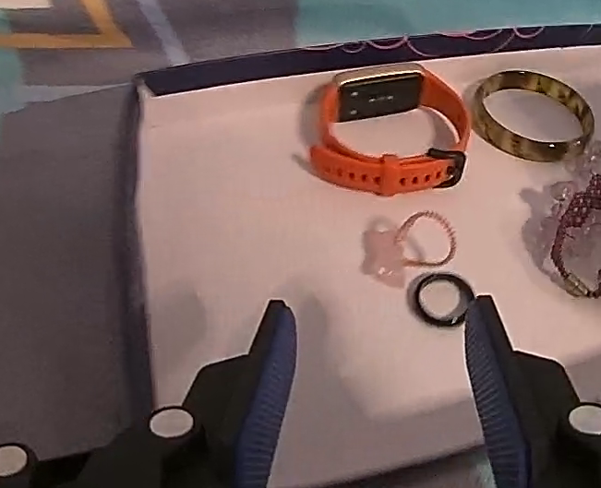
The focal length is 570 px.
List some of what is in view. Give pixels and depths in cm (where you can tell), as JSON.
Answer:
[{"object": "black ring", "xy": [440, 298]}, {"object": "tray", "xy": [152, 222], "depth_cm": 22.3}]

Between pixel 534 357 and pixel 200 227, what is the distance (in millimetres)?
152

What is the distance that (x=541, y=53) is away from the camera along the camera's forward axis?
269 mm

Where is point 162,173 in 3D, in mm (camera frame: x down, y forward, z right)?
(-29, 239, -60)

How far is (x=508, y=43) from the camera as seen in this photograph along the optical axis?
262 millimetres

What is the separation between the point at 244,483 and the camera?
7.9 cm

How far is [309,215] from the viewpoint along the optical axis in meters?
0.223

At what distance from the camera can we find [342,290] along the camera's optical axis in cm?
20.1

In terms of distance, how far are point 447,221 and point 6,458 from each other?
0.183m

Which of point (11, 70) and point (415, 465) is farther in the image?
point (11, 70)

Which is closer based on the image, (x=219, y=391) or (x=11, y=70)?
(x=219, y=391)

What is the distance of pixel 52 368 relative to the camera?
0.184 metres

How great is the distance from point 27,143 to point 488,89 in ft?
0.762

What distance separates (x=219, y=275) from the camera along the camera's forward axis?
20.6 centimetres

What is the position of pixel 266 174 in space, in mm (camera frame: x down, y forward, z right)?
(-29, 238, -14)

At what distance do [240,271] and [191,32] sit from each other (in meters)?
0.167

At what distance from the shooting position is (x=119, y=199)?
19.4 cm

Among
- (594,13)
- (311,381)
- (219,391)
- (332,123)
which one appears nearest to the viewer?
(219,391)
